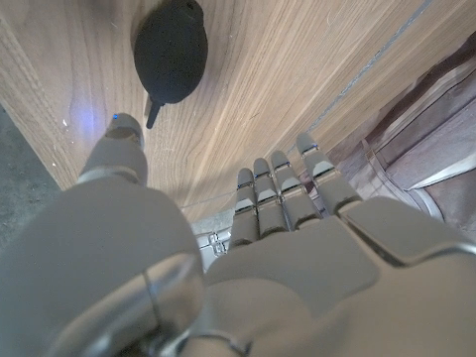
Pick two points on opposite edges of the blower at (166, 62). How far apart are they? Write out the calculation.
True size ≈ 5.4 cm
Endpoints: (136, 67), (206, 56)
Size in pixels = √((206 − 136)² + (67 − 56)²) = 71 px
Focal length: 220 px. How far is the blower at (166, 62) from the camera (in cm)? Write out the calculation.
Depth = focal length × true size / size in pixels = 220 × 5.4 / 71 = 16.7 cm
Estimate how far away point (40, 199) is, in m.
0.667
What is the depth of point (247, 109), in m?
0.343
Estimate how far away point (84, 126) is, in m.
0.238
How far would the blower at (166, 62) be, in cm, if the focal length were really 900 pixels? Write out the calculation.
Depth = focal length × true size / size in pixels = 900 × 5.4 / 71 = 68.5 cm
